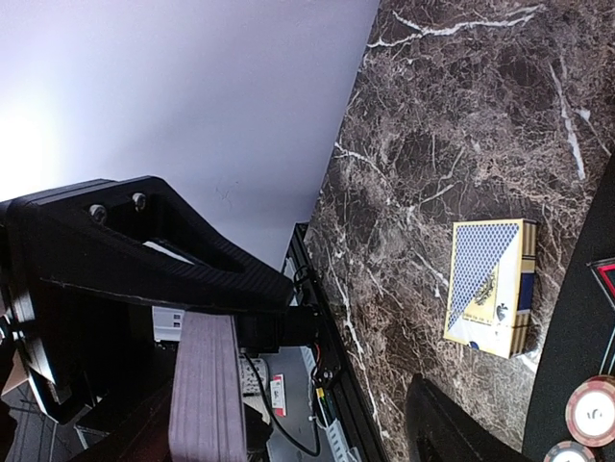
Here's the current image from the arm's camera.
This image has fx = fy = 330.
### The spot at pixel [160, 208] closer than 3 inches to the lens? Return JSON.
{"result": false}

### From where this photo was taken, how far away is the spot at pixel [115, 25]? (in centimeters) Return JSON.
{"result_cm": 35.9}

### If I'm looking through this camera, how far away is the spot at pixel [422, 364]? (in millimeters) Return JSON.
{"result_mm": 274}

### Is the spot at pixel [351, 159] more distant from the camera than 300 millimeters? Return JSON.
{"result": true}

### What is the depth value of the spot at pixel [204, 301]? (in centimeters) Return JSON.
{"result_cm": 8.3}

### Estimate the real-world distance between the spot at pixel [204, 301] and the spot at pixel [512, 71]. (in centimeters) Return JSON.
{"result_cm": 26.1}

